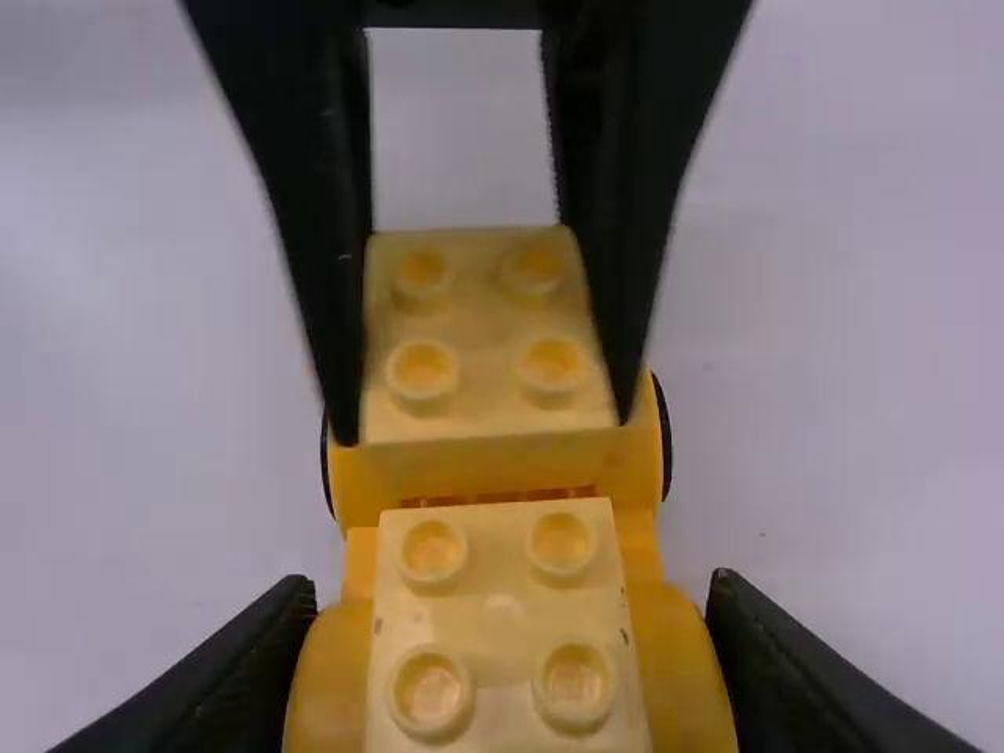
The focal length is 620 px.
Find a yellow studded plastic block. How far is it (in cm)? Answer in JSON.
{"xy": [504, 639], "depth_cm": 7.2}
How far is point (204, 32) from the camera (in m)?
0.06
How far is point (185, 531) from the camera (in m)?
0.13
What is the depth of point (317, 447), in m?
0.14
